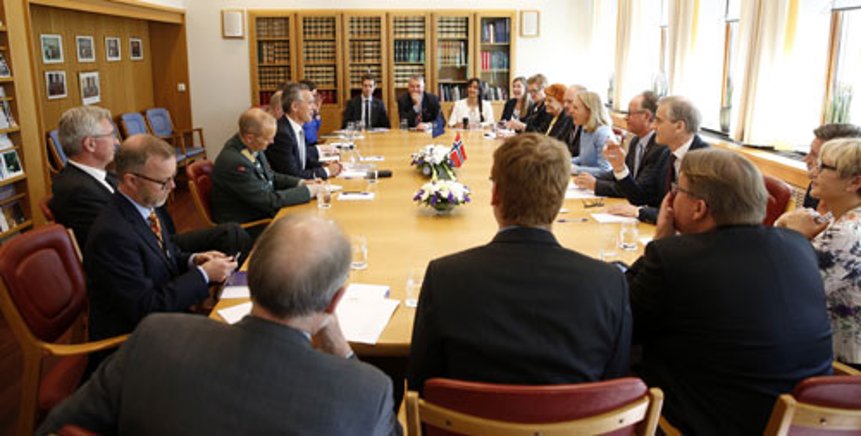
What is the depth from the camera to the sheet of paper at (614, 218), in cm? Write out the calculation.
Edge pixels: (592, 218), (636, 218)
Physical span parallel to the image plane ≈ 23.6 cm
Span in pixels = 636 − 592 = 44 px
Focal length ≈ 650 px
Distance from the camera = focal length × physical span / span in pixels = 650 × 23.6 / 44 = 348.6 cm
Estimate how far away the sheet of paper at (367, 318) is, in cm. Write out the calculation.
Edge pixels: (335, 311), (395, 311)
Physical span parallel to the image plane ≈ 20.2 cm
Span in pixels = 395 − 335 = 60 px
Distance from the camera = focal length × physical span / span in pixels = 650 × 20.2 / 60 = 218.8 cm
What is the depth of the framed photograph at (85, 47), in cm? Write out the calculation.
Edge pixels: (85, 35), (85, 62)
Physical span parallel to the image plane ≈ 31.5 cm
Span in pixels = 62 − 35 = 27 px
Distance from the camera = focal length × physical span / span in pixels = 650 × 31.5 / 27 = 758.3 cm
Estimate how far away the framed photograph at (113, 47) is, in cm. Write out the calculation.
Edge pixels: (112, 37), (113, 61)
Physical span parallel to the image plane ≈ 30.8 cm
Span in pixels = √((113 − 112)² + (61 − 37)²) = 24 px
Distance from the camera = focal length × physical span / span in pixels = 650 × 30.8 / 24 = 834.2 cm
